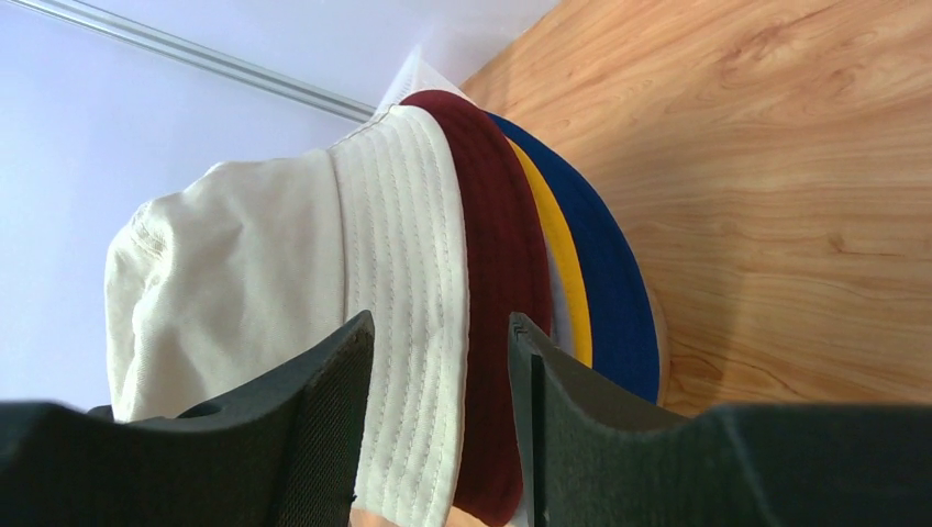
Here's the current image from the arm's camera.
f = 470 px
### Suppose a calibration error shifted a marker from the beige hat at pixel (309, 238) to the dark red hat at pixel (506, 249). In which direction is the shift, left or right?
right

### Someone behind the camera is looking at the beige hat at pixel (309, 238). Which way should they turn their head to see the dark red hat at pixel (506, 249), left or right?
right

